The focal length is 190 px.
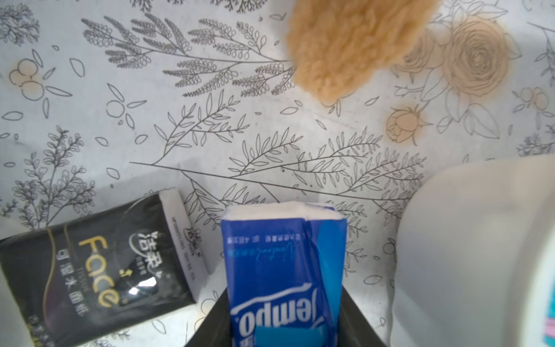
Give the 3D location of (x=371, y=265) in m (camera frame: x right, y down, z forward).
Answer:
(0.051, 0.048, 0.110)

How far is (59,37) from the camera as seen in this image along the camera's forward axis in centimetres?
9.3

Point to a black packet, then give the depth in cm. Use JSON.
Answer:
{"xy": [99, 265], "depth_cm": 7.5}

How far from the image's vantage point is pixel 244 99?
0.329 feet

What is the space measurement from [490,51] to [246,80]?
13.8 centimetres

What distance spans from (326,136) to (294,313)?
76 millimetres

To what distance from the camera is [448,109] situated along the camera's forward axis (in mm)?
110

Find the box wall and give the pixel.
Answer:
(465, 240)

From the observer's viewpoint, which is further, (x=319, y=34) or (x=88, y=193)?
(x=88, y=193)

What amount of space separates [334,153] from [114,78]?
11.5cm

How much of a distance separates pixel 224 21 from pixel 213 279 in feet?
0.41

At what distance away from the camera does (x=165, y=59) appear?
0.10 m

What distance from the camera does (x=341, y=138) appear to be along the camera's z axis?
105mm

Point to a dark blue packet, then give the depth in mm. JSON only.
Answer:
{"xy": [282, 255], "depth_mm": 64}

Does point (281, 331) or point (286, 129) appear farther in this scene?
point (286, 129)

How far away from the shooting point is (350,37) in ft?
0.23

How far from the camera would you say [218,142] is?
10.0 cm

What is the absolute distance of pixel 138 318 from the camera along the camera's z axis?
0.08 metres

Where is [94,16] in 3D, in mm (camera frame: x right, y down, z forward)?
(-89, -71, 93)
